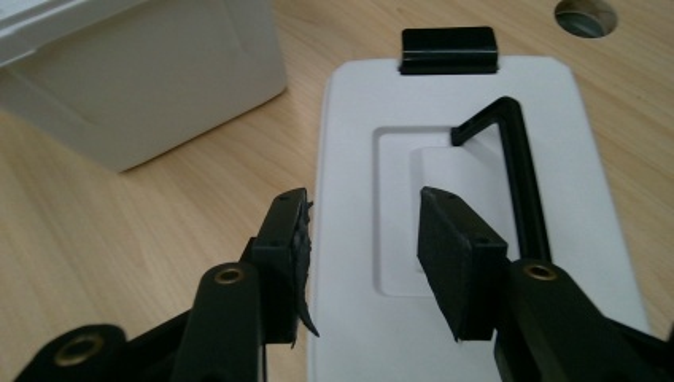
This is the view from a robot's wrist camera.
Determine the physical width of the black latch @ (x=450, y=48). [centimeters] Return JSON.
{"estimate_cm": 3.1}
Length of the black latch @ (x=450, y=48) (longest side), in centimeters? Return JSON.
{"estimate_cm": 6.3}
What's the camera's distance to the black latch @ (x=450, y=48), in centimeters? Return JSON.
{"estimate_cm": 23.3}
